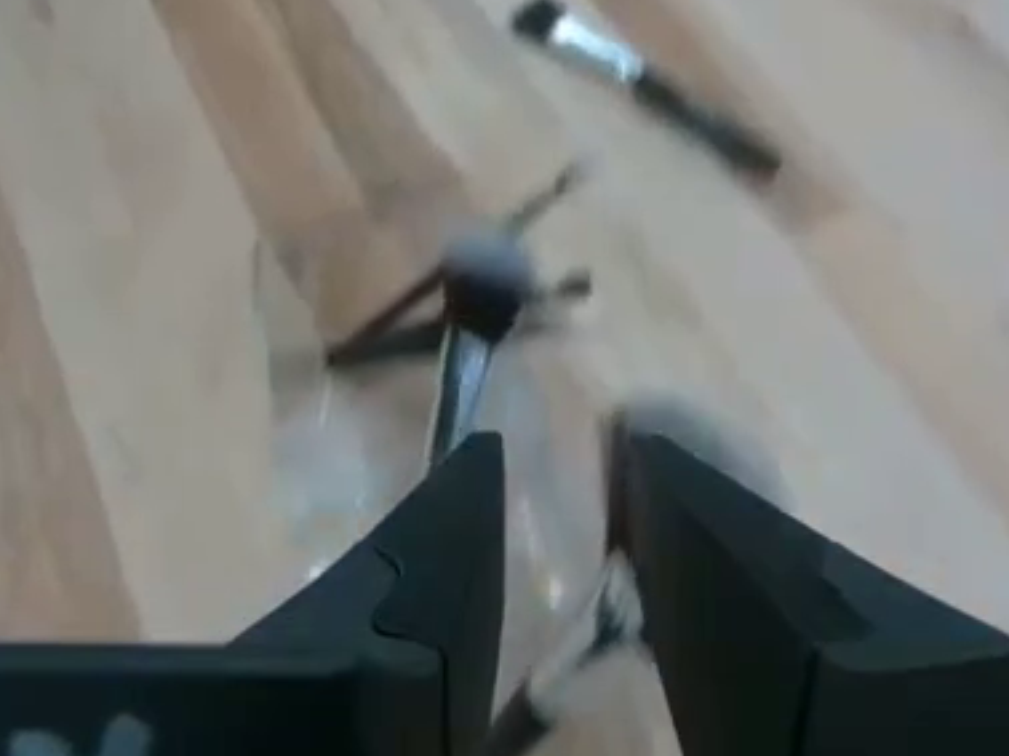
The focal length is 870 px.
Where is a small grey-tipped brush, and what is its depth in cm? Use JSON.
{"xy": [543, 20], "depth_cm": 36.7}
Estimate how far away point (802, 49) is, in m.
0.357
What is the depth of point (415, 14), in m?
0.379
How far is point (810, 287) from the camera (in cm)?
31.0
